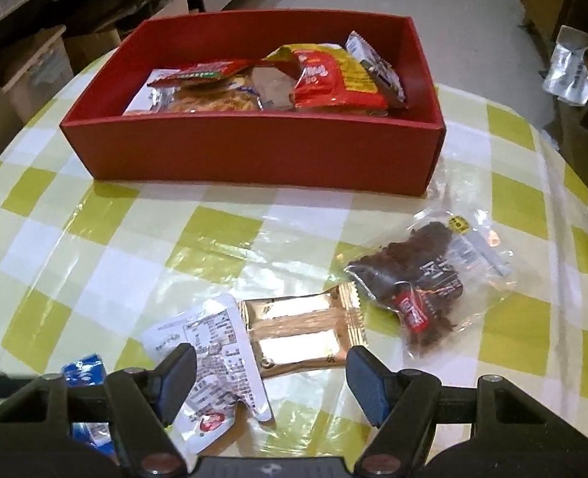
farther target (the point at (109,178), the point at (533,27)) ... The point at (533,27)
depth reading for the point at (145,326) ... 23.3 cm
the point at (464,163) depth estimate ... 29.9 cm
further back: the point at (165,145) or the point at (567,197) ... The point at (567,197)
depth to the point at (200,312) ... 23.5 cm
